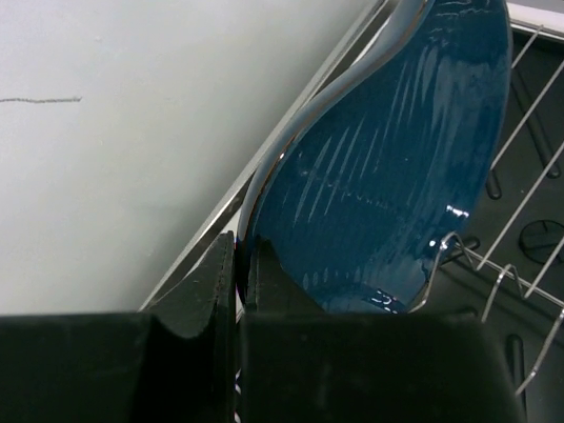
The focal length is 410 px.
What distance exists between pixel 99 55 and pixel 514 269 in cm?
36.1

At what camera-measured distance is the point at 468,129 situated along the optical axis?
0.196m

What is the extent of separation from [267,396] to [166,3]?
39.6cm

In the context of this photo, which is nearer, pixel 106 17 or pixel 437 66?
pixel 437 66

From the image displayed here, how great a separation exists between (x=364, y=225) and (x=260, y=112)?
34.9 centimetres

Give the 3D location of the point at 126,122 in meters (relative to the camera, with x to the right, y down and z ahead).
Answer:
(-0.152, -0.087, 0.394)

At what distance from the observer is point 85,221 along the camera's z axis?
412 mm

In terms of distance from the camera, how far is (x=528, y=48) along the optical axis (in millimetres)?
336

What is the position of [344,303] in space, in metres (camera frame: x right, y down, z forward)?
(0.028, 0.042, 0.190)

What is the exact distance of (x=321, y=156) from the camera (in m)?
0.157

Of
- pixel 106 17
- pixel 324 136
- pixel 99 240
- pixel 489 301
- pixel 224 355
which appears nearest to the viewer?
pixel 224 355

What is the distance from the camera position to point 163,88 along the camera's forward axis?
40.4cm

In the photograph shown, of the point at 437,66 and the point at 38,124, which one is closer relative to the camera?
the point at 437,66

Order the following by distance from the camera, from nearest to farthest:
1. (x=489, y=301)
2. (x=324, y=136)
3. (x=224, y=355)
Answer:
(x=224, y=355), (x=324, y=136), (x=489, y=301)

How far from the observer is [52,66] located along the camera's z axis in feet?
1.045

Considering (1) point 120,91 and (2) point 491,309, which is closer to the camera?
(2) point 491,309

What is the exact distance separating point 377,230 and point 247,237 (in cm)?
8.3

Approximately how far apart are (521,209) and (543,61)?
0.128 metres

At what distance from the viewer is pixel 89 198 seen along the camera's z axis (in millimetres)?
404

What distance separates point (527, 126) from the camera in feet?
1.022

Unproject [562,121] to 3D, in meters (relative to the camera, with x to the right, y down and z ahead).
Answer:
(0.205, -0.066, 0.303)

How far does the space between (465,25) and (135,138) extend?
1.087 feet

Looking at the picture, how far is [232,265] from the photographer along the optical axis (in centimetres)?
11.4
